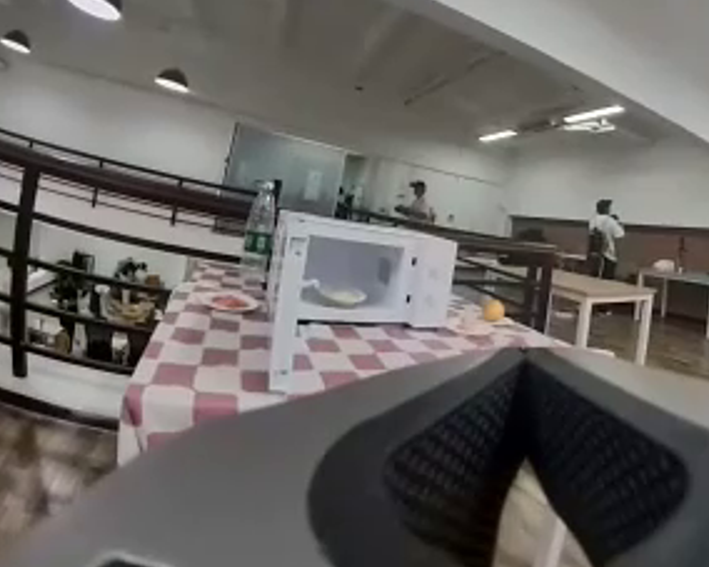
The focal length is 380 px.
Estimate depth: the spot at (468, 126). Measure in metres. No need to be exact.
5.04 m
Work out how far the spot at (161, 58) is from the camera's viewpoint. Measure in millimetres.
4660 mm
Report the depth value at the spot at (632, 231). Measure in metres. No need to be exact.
4.63 m
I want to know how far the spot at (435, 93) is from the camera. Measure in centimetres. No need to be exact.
480 cm
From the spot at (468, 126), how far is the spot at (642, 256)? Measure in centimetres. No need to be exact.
336 cm
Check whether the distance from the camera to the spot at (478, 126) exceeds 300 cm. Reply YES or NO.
YES
